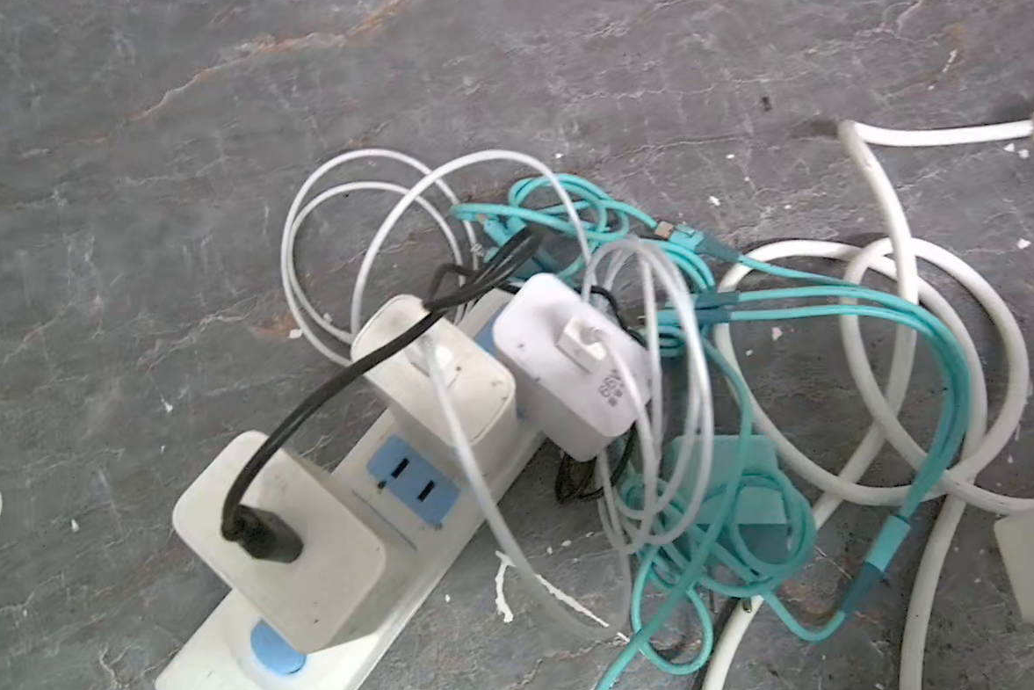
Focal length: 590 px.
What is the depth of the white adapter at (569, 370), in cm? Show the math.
Real size ~ 5.0 cm
Edges: (501, 312), (632, 423)
Size in the image = sqrt((632 - 501)**2 + (423 - 312)**2) = 172 px
Depth = focal length * real size / size in the image = 590 * 5.0 / 172 = 17.2 cm
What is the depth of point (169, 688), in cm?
19.2
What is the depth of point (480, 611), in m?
0.230
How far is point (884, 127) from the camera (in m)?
0.307
